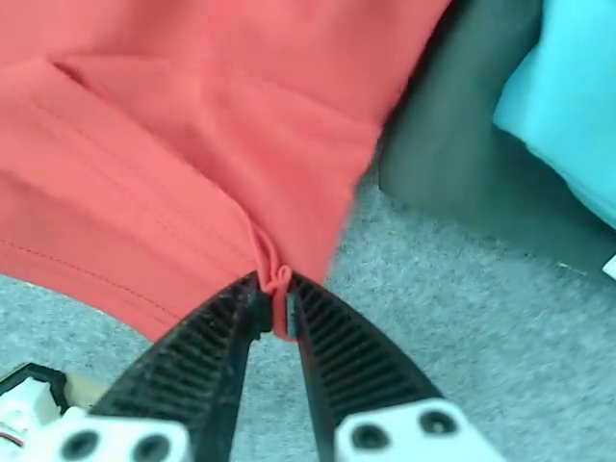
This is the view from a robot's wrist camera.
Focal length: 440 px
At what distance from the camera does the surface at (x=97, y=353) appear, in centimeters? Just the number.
19.8
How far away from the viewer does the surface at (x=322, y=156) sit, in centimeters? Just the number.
15.2
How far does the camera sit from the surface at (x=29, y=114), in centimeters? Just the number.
14.8
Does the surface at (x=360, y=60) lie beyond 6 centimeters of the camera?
Yes.
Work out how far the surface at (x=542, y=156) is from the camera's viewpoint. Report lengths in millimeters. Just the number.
122
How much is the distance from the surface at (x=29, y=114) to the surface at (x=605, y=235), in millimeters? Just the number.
203
